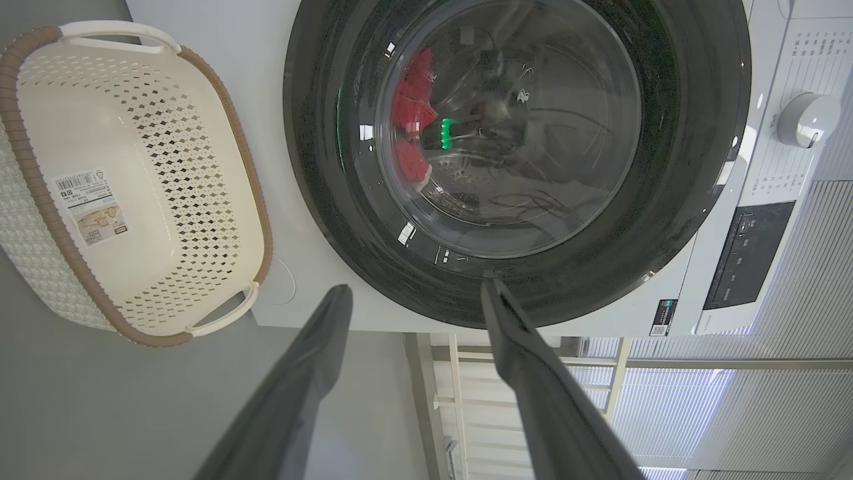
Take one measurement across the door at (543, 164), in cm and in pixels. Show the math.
Real span ≈ 43.0 cm
Endpoints: (294, 164), (724, 164)
Span in pixels = 724 - 294 = 430 px
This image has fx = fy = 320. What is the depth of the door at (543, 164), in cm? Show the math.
Distance from the camera = focal length × real span / span in pixels = 320 × 43.0 / 430 = 32.0 cm
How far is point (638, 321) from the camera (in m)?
0.422
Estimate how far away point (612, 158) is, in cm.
34.2
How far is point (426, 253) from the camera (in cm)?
39.5
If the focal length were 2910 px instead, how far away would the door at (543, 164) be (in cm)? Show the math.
Distance from the camera = focal length × real span / span in pixels = 2910 × 43.0 / 430 = 291.0 cm
